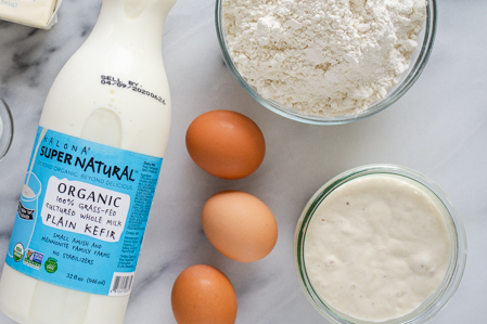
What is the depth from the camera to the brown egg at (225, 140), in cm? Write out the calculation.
Edges: (185, 144), (265, 144)
Real span parallel to the image plane ≈ 5.9 cm
Span in pixels = 265 - 185 = 80 px
Focal length ≈ 930 px
Depth = focal length × real span / span in pixels = 930 × 5.9 / 80 = 68.6 cm
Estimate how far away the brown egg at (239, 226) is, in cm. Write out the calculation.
Edges: (202, 226), (277, 226)
Real span parallel to the image plane ≈ 5.6 cm
Span in pixels = 277 - 202 = 75 px
Depth = focal length × real span / span in pixels = 930 × 5.6 / 75 = 69.4 cm
